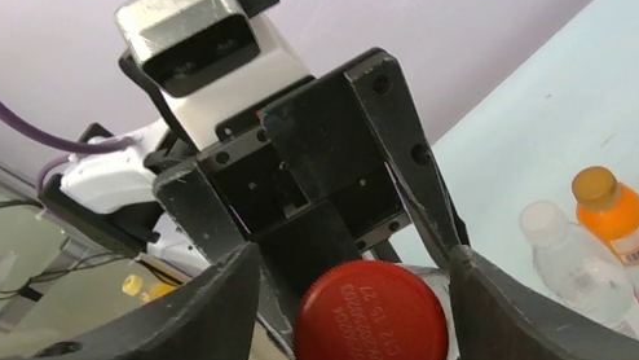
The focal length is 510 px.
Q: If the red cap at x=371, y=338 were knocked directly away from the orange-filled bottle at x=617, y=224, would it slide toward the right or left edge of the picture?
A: left
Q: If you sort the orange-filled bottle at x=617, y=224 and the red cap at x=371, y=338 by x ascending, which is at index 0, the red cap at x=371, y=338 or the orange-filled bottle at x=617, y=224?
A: the red cap
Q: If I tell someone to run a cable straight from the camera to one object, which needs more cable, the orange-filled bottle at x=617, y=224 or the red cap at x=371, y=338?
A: the orange-filled bottle
